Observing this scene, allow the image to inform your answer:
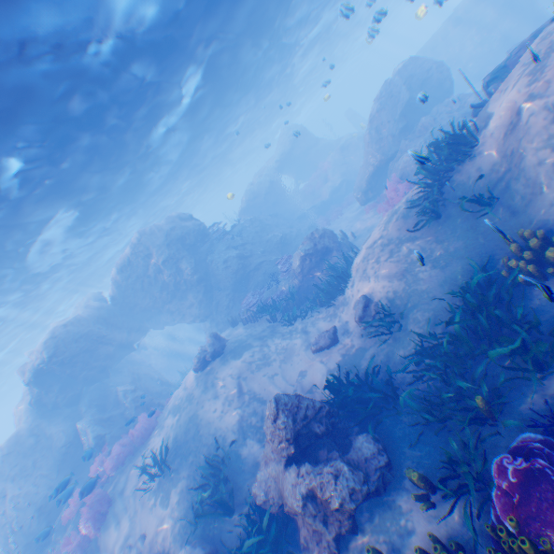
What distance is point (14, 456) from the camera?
14.8 meters

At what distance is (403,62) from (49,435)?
102 feet

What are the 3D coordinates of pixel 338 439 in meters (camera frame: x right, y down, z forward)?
(1.51, 3.95, 7.33)

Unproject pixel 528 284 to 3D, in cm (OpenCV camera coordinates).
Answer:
(534, 16, 625)

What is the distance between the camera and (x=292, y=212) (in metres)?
29.7

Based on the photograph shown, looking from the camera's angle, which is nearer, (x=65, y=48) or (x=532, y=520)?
(x=532, y=520)

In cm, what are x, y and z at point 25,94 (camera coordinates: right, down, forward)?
(-739, -537, 883)

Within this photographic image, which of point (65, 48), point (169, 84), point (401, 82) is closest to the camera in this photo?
point (65, 48)

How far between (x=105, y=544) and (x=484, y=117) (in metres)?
18.2

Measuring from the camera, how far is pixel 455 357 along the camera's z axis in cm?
653

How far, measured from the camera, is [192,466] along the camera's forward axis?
33.5ft

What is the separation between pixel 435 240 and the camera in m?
9.02

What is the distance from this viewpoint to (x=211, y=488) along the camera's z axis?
29.1 ft

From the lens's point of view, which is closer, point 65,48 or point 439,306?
point 439,306

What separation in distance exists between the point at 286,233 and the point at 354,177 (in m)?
10.9

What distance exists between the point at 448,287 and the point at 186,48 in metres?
14.3

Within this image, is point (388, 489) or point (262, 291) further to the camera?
point (262, 291)

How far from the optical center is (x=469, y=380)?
6305 millimetres

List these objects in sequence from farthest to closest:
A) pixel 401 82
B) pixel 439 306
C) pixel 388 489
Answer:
pixel 401 82, pixel 439 306, pixel 388 489

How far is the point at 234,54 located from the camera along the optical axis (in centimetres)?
1685

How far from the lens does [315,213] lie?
2888cm

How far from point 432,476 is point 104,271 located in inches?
1438

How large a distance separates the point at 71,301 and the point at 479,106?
127ft
